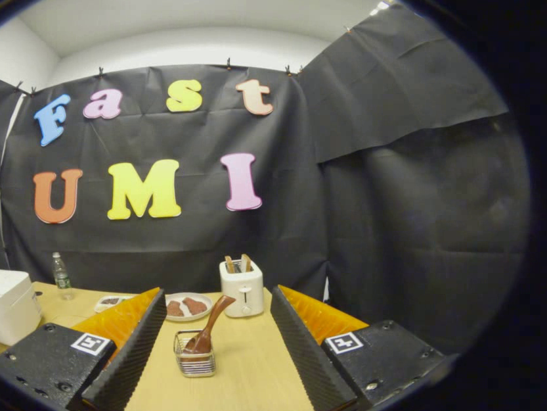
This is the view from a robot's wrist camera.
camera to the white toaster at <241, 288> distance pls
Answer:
22.5 in
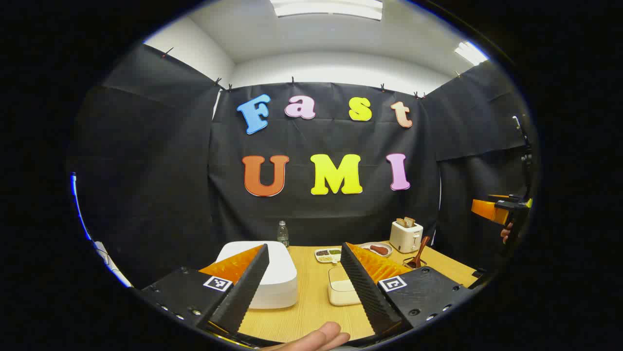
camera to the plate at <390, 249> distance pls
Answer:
25.8 in
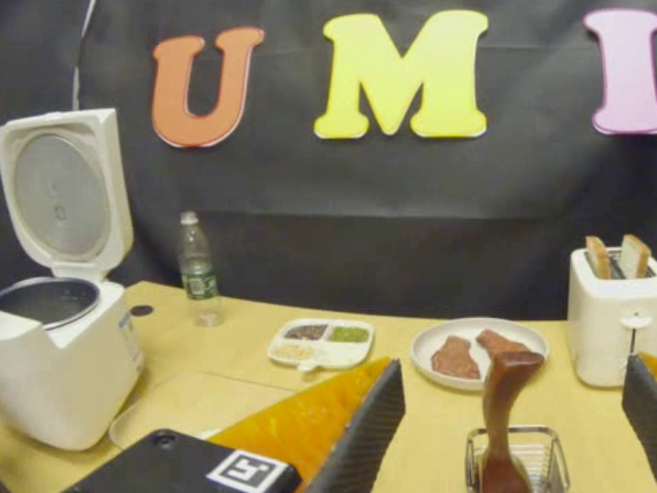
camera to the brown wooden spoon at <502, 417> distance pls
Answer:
9.7 in
